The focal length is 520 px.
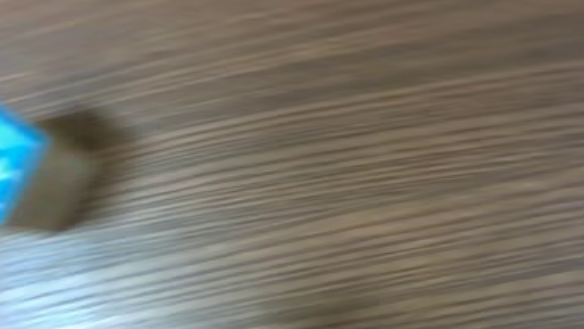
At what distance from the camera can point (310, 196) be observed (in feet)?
0.51

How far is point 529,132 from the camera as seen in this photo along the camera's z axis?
0.15 meters

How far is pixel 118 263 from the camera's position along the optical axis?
0.16 m

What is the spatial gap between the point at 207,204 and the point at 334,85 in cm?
5.4

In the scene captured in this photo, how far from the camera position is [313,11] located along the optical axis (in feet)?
0.55

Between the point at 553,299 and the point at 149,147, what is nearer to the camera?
the point at 553,299

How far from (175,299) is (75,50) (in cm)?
9.3

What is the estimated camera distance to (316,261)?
0.15 meters

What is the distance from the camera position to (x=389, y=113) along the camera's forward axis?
0.16 m

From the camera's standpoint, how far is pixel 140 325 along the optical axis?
15.7 cm

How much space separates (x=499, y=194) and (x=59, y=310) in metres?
0.14

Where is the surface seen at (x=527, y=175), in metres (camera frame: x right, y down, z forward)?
(0.067, 0.003, 0.148)

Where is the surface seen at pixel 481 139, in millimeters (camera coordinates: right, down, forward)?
(55, -7, 152)

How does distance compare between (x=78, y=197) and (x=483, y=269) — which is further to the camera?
(x=78, y=197)

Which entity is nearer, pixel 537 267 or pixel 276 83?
pixel 537 267

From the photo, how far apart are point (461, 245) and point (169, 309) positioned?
3.53 inches

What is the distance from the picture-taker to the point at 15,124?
0.14 metres

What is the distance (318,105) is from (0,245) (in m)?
0.12

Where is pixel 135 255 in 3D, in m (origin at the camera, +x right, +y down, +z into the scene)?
(-0.050, 0.029, 0.162)

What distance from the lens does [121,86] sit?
0.568 feet

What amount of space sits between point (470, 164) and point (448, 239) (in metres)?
0.02
